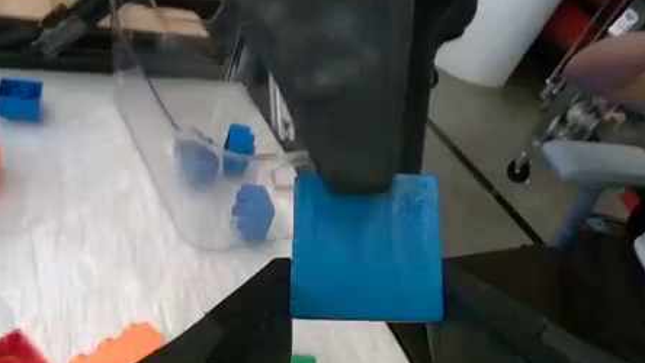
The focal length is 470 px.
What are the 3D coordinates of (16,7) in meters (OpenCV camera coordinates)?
(-0.325, -0.184, 0.491)

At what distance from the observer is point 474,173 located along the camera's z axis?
2097 mm

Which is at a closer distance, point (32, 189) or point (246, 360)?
point (246, 360)

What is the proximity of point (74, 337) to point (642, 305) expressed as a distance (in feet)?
2.344

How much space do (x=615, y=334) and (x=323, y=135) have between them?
0.731 m

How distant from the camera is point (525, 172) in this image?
2.124 metres

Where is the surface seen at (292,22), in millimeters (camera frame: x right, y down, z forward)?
(-5, -26, 80)

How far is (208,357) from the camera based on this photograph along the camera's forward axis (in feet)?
0.203

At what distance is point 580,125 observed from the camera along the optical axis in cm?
180.9

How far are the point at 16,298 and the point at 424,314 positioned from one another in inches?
11.25

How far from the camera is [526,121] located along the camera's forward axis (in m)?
2.694

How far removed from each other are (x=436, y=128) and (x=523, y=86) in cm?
118.4

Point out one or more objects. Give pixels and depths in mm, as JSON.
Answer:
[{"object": "blue block", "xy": [365, 246], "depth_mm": 92}]

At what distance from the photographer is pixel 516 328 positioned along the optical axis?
7.1 centimetres

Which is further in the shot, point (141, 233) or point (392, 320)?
point (141, 233)

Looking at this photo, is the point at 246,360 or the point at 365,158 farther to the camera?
the point at 365,158

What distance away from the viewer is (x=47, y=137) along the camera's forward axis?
15.31 inches

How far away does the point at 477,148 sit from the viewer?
7.463 feet
